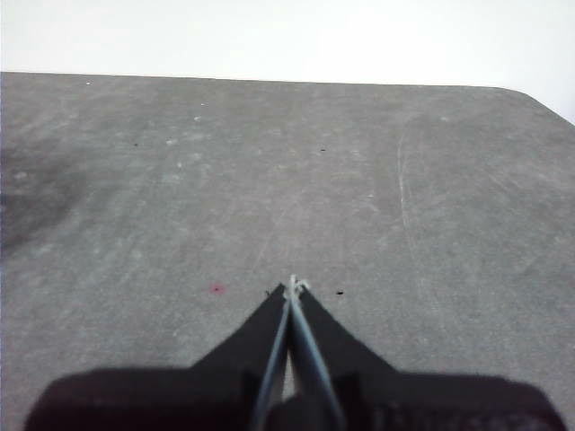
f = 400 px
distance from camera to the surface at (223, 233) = 35 centimeters
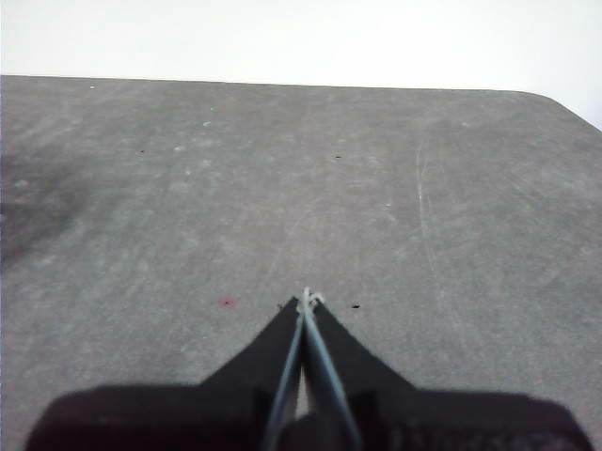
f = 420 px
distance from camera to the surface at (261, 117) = 59 centimeters
